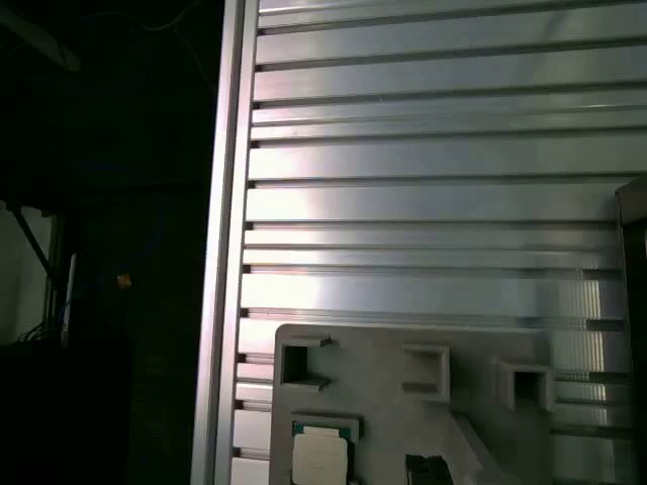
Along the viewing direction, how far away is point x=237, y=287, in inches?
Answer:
13.8 inches
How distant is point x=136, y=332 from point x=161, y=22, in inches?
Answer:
39.1 inches
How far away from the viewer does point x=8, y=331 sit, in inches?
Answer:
44.2 inches
